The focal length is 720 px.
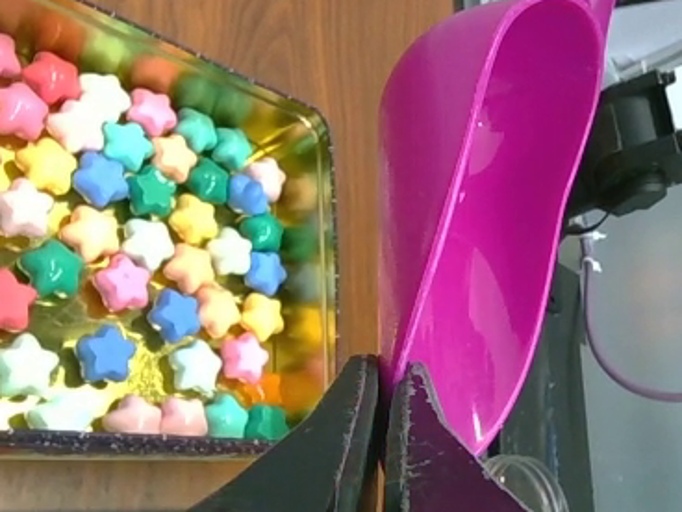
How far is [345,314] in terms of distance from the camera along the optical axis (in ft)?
1.397

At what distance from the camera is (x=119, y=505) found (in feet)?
1.006

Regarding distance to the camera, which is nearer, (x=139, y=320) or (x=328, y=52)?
(x=139, y=320)

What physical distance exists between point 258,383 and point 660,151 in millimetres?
319

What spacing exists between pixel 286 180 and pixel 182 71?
3.22 inches

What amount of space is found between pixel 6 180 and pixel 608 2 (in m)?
0.239

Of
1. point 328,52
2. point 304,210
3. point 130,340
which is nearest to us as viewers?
point 130,340

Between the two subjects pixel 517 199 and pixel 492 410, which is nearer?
pixel 492 410

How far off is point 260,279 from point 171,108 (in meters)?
0.095

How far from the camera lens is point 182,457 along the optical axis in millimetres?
288

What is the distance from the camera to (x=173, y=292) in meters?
0.329

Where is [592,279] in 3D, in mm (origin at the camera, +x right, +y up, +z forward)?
(231, -21, 644)

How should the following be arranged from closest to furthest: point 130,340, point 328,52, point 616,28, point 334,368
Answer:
point 130,340 < point 334,368 < point 328,52 < point 616,28

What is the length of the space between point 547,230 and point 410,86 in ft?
0.177

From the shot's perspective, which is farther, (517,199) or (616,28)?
(616,28)

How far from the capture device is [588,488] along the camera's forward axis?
1.793 feet

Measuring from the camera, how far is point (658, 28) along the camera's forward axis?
81.2 cm

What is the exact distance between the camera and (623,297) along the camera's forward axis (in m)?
0.690

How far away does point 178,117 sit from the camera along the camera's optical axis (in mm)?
369

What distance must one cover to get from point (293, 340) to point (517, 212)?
7.89 inches

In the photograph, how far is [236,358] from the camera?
1.126 feet

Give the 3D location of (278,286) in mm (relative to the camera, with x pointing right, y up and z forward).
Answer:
(-31, -16, 381)

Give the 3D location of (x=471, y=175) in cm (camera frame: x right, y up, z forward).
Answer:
(3.4, 2.1, 18.8)
